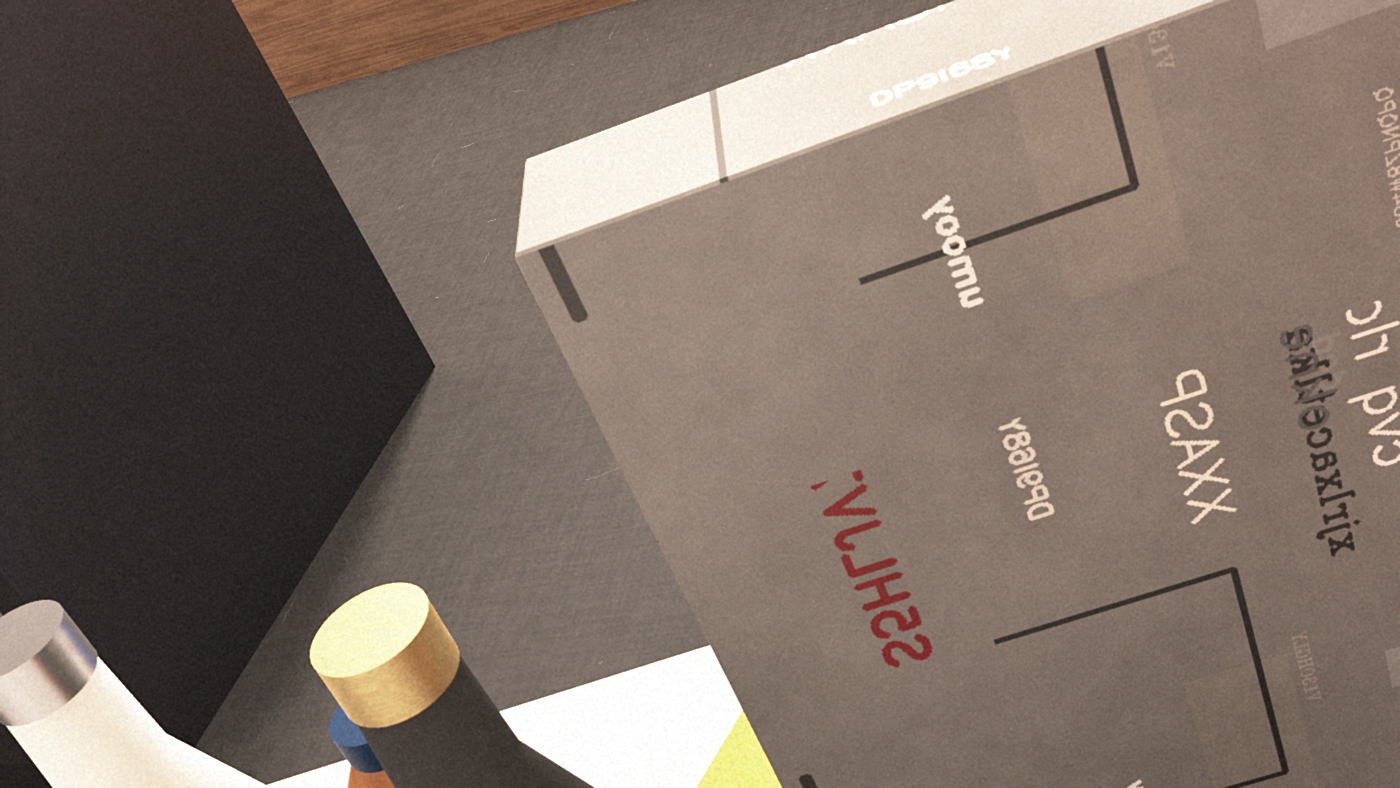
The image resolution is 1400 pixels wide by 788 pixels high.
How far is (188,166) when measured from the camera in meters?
0.816

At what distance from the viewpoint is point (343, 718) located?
547mm

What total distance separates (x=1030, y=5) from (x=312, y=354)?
0.588 metres

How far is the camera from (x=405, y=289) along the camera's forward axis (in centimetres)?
109.0

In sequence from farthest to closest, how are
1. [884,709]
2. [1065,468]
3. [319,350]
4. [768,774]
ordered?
[319,350] > [768,774] > [884,709] > [1065,468]

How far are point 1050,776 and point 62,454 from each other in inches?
18.24

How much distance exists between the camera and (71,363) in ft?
2.404

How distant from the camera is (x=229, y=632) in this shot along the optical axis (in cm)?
80.2

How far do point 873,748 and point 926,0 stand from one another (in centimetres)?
80.4

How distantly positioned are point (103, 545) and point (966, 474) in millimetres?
471

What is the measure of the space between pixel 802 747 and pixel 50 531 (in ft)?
1.319

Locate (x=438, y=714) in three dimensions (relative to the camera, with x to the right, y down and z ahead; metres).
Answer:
(-0.061, 0.074, 0.384)

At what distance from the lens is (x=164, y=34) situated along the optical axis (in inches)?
31.99

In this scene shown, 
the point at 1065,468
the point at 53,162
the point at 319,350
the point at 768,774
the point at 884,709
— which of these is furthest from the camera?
the point at 319,350

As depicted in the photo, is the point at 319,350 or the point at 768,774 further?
the point at 319,350

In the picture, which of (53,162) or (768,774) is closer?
(768,774)

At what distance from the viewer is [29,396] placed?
709 millimetres

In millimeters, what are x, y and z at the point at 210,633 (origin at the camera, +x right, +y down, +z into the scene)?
(-234, 114, 790)

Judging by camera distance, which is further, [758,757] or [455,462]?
[455,462]

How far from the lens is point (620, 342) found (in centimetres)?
38.0

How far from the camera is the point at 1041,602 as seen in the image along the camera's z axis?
429 millimetres

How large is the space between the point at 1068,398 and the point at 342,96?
3.838 feet

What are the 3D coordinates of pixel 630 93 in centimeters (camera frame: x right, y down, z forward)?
(-5.1, -22.2, 122.1)
